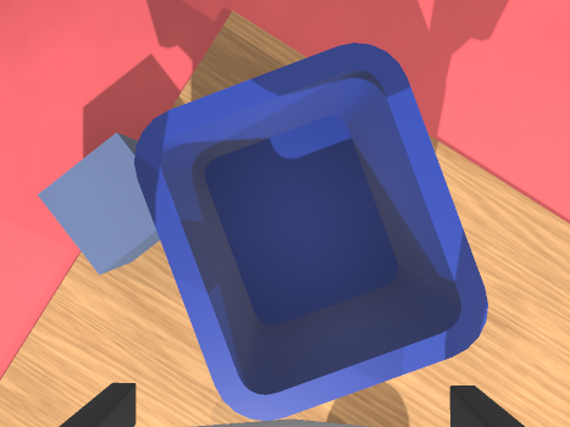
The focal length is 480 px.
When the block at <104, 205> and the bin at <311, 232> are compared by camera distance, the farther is the bin.
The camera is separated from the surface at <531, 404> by 0.23 meters.
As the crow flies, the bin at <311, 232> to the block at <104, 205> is 0.09 meters.
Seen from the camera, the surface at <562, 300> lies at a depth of 0.23 meters.
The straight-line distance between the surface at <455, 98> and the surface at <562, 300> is 0.11 meters.
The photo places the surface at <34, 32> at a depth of 0.23 meters.
